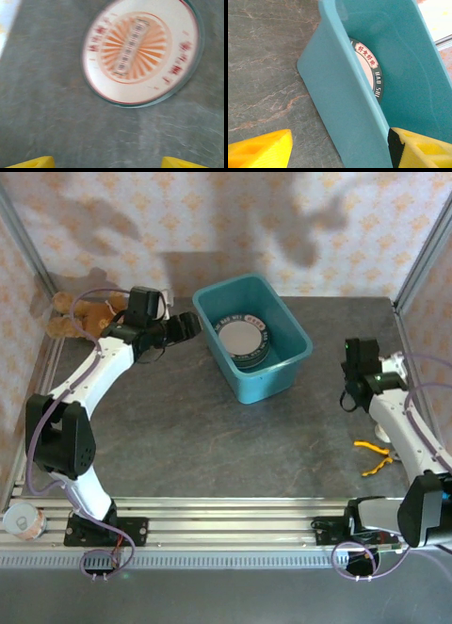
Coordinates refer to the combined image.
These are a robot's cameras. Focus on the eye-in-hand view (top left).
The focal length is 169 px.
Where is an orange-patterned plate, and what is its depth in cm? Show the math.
Pixel: (140, 49)
Opposite edges: (82, 54), (201, 54)
Size in pixels = 201 - 82 = 119 px
True size ≈ 17.8 cm
Depth = focal length × true size / size in pixels = 169 × 17.8 / 119 = 25.3 cm
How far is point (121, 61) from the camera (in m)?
0.263
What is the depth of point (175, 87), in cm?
20.9
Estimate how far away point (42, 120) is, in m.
0.334
